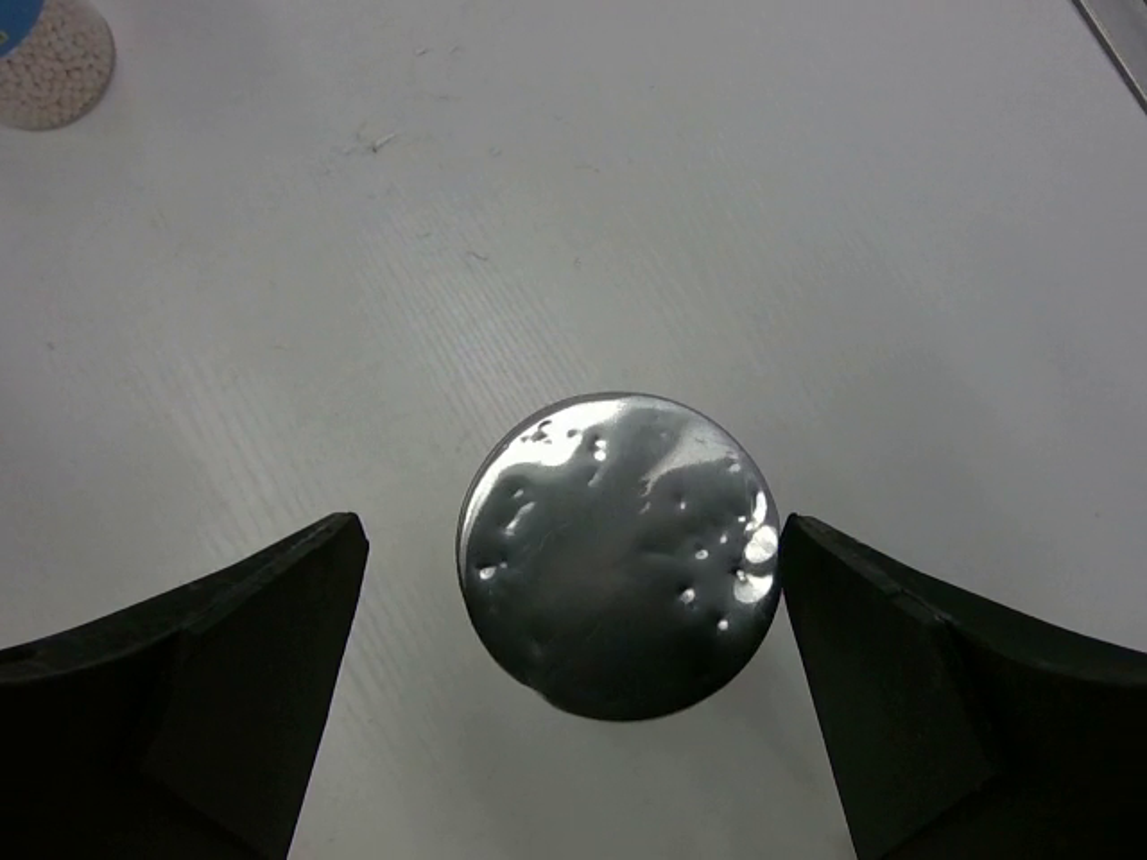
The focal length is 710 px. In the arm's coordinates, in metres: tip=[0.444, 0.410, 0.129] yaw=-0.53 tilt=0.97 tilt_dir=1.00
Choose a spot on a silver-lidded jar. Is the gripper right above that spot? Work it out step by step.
Silver-lidded jar: pixel (619, 524)
Going straight down, the gripper lands at: (567, 526)
Offset right in the picture ≈ 0.008 m
Offset up in the picture ≈ 0.001 m
Picture right, in the arm's axes = (cos(yaw), sin(yaw)) = (cos(-0.53), sin(-0.53)) = (0.863, -0.506)
Picture up, in the arm's axes = (-sin(yaw), cos(yaw)) = (0.506, 0.863)
Move = offset right · picture right + offset up · picture up = 0.008 · (0.863, -0.506) + 0.001 · (0.506, 0.863) = (0.007, -0.003) m
New position = tip + move = (0.444, 0.410) + (0.007, -0.003) = (0.451, 0.407) m
Length of the move = √(0.007² + (-0.003)²) = 0.008 m
Lined up (within 0.02 m)? 0.008 < 0.02, so yes
